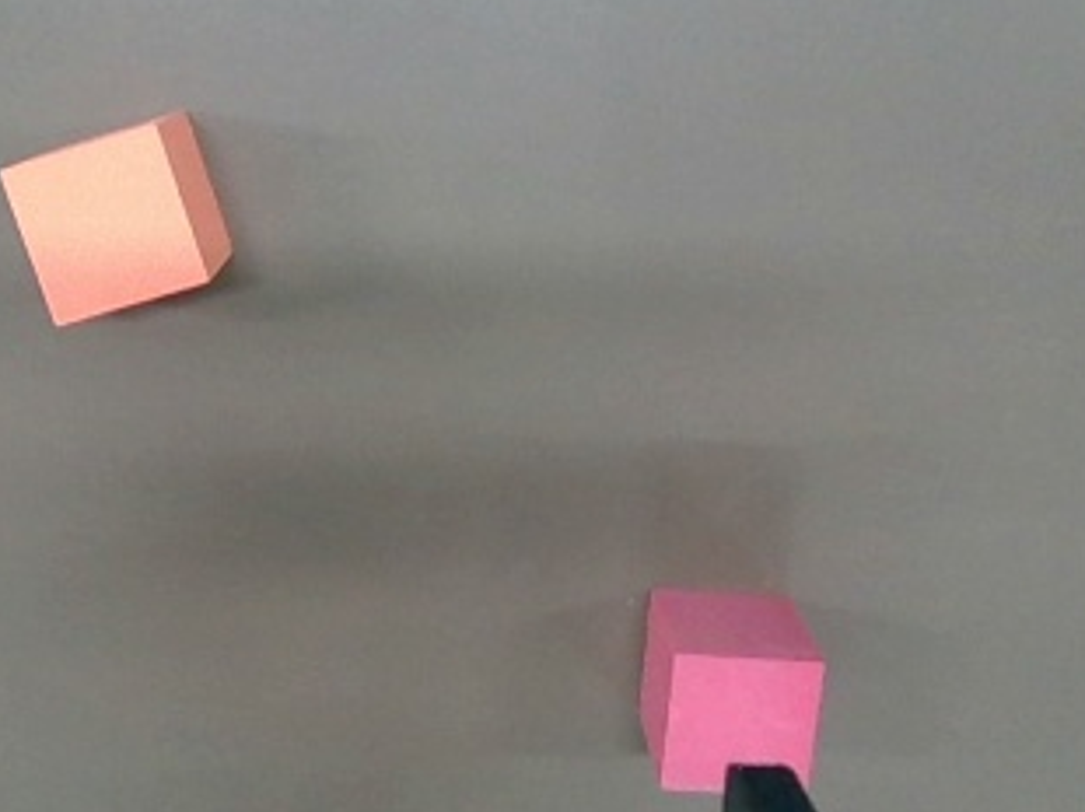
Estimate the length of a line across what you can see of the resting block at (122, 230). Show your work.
True span ≈ 5.8 cm
Opposite edges: (93, 141), (145, 297)
Span in pixels = √((145 - 93)² + (297 - 141)²) = 164 px
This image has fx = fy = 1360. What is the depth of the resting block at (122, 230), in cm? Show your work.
Depth = focal length · true span / span in pixels = 1360 · 5.8 / 164 = 48.1 cm
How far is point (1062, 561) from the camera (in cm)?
57.1
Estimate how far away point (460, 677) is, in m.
0.585
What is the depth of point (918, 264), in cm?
54.3
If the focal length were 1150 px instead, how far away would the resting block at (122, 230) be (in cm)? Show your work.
Depth = focal length · true span / span in pixels = 1150 · 5.8 / 164 = 40.7 cm
